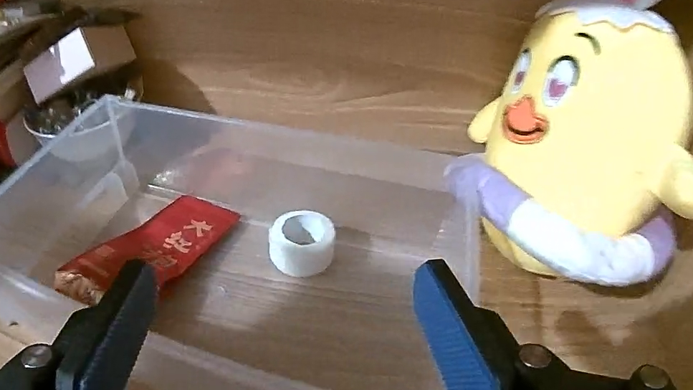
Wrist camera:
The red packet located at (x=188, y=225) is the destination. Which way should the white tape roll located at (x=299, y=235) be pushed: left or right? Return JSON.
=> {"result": "left"}
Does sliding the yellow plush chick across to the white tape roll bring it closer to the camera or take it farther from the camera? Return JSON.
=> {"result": "farther"}
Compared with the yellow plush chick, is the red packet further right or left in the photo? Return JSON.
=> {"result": "left"}
